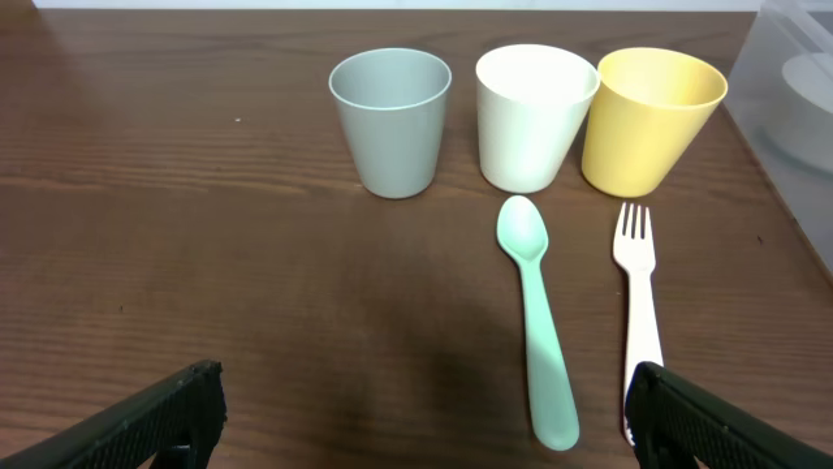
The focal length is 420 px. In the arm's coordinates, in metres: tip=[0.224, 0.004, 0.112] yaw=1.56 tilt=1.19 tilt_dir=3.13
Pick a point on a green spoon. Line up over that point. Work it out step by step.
Green spoon: at (522, 229)
Where the gripper would land: below the image
Gap right in the image ≈ 0.068 m
Gap up in the image ≈ 0.153 m
Image right, in the arm's axes = (cos(yaw), sin(yaw)) = (cos(1.56), sin(1.56)) = (0.011, 1.000)
Image up, in the arm's axes = (-sin(yaw), cos(yaw)) = (-1.000, 0.011)
Move = gap right * image right + gap up * image up = 0.068 * (0.011, 1.000) + 0.153 * (-1.000, 0.011) = (-0.152, 0.070) m
Goal = tip + move = (0.224, 0.004) + (-0.152, 0.070) = (0.072, 0.074) m
Distance to move = sqrt((-0.152)^2 + 0.070^2) = 0.167 m
Lined up already (within 0.02 m)? 0.167 >= 0.02, so no
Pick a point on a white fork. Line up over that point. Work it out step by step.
White fork: at (631, 245)
Where the gripper would land: below the image
Gap right in the image ≈ 0.139 m
Gap up in the image ≈ 0.143 m
Image right, in the arm's axes = (cos(yaw), sin(yaw)) = (cos(1.56), sin(1.56)) = (0.011, 1.000)
Image up, in the arm's axes = (-sin(yaw), cos(yaw)) = (-1.000, 0.011)
Move = gap right * image right + gap up * image up = 0.139 * (0.011, 1.000) + 0.143 * (-1.000, 0.011) = (-0.141, 0.141) m
Goal = tip + move = (0.224, 0.004) + (-0.141, 0.141) = (0.083, 0.145) m
Distance to move = sqrt((-0.141)^2 + 0.141^2) = 0.199 m
Lined up already (within 0.02 m)? 0.199 >= 0.02, so no
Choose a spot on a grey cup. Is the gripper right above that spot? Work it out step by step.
Grey cup: at (388, 82)
Where the gripper would land: below the image
Gap right in the image ≈ -0.023 m
Gap up in the image ≈ 0.244 m
Image right, in the arm's axes = (cos(yaw), sin(yaw)) = (cos(1.56), sin(1.56)) = (0.011, 1.000)
Image up, in the arm's axes = (-sin(yaw), cos(yaw)) = (-1.000, 0.011)
Move = gap right * image right + gap up * image up = -0.023 * (0.011, 1.000) + 0.244 * (-1.000, 0.011) = (-0.244, -0.020) m
Goal = tip + move = (0.224, 0.004) + (-0.244, -0.020) = (-0.020, -0.016) m
Distance to move = sqrt((-0.244)^2 + (-0.020)^2) = 0.245 m
Lined up (within 0.02 m)? 0.245 >= 0.02, so no
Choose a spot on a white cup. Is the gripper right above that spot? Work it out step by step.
White cup: at (536, 78)
Where the gripper would land: below the image
Gap right in the image ≈ 0.084 m
Gap up in the image ≈ 0.249 m
Image right, in the arm's axes = (cos(yaw), sin(yaw)) = (cos(1.56), sin(1.56)) = (0.011, 1.000)
Image up, in the arm's axes = (-sin(yaw), cos(yaw)) = (-1.000, 0.011)
Move = gap right * image right + gap up * image up = 0.084 * (0.011, 1.000) + 0.249 * (-1.000, 0.011) = (-0.248, 0.087) m
Goal = tip + move = (0.224, 0.004) + (-0.248, 0.087) = (-0.024, 0.091) m
Distance to move = sqrt((-0.248)^2 + 0.087^2) = 0.263 m
Lined up (within 0.02 m)? 0.263 >= 0.02, so no
